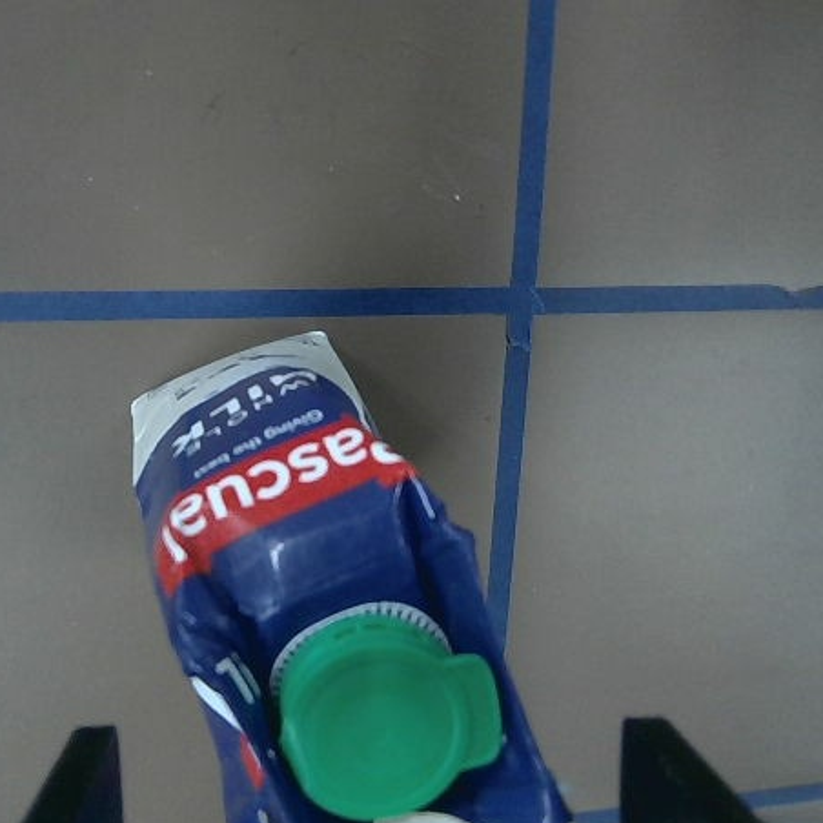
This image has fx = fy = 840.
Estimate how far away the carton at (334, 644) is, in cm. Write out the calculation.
Real size ≈ 4.8 cm
Edges: (198, 697), (482, 588)
Size in pixels = √((482 − 198)² + (697 − 588)²) = 304 px
Depth = focal length × real size ÷ size in pixels = 840 × 4.8 ÷ 304 = 13.3 cm
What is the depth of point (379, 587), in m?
0.139
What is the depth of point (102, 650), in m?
0.327
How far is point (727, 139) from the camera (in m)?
0.310
